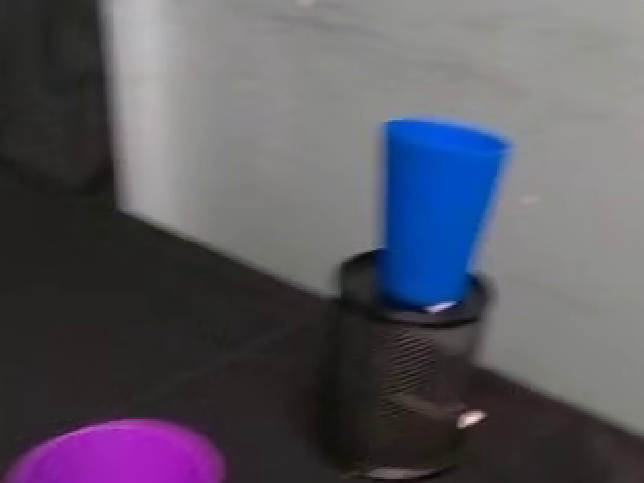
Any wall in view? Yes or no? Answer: Yes
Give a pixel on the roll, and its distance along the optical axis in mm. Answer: I can't find the roll in this picture.
